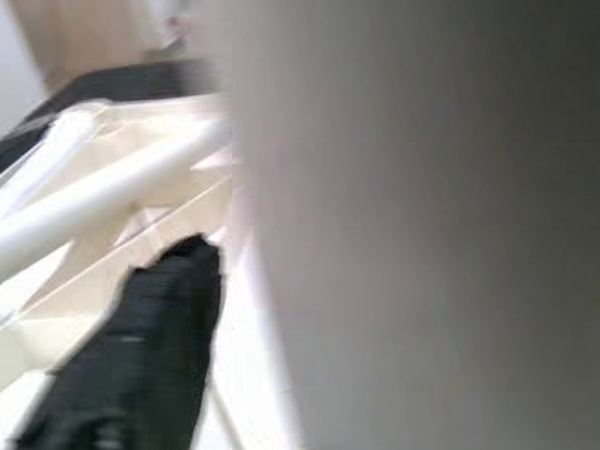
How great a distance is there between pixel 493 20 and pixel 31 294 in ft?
1.01

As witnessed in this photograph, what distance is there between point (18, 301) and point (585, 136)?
12.13 inches

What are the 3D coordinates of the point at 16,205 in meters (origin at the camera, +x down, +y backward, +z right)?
(-0.014, -0.378, -0.201)

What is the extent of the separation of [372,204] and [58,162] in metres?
0.42

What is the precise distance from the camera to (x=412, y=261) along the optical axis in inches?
2.50

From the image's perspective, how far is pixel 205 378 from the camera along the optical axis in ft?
0.28

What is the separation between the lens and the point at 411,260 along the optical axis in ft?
0.21

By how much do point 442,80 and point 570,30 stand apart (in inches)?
0.50

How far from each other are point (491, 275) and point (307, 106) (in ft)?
0.10

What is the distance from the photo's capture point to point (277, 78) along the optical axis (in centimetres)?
6.2

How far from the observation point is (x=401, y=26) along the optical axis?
5.4 cm

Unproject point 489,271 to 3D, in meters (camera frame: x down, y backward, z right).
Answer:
(0.005, -0.060, 0.022)

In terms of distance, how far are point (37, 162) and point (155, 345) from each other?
410mm

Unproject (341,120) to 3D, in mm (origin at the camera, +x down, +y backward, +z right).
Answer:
(-12, -60, 5)

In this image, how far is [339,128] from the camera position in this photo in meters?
0.06

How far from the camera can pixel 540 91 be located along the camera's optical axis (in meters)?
0.05

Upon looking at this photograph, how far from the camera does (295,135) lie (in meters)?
0.06

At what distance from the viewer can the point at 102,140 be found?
0.45 meters
